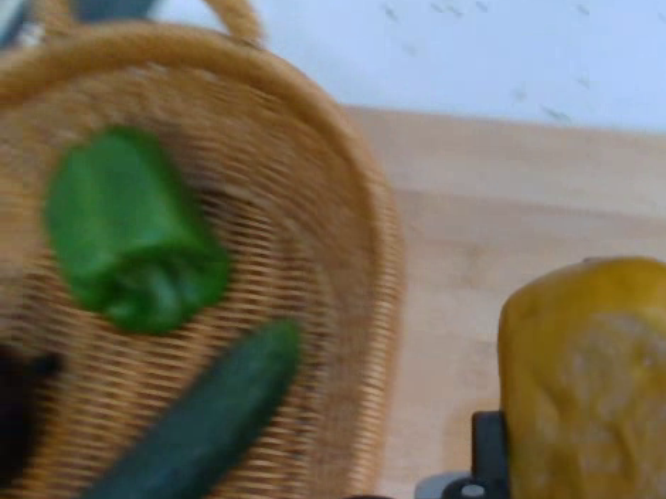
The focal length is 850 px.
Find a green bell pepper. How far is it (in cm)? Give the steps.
Position in the image: (128, 237)
Endpoints: (75, 147), (180, 326)
Span in pixels = sqrt((180 - 75)^2 + (326 - 147)^2) = 208 px
True span: about 9.0 cm
Depth = focal length * true span / span in pixels = 850 * 9.0 / 208 = 36.8 cm
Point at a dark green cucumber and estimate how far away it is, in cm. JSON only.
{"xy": [143, 478], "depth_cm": 34.0}
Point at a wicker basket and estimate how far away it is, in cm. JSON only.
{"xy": [340, 223], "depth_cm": 40.4}
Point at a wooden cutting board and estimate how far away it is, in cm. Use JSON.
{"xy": [638, 194], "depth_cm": 40.6}
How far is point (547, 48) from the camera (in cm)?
44.7
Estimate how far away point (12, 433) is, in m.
0.36
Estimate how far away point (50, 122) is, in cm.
42.0
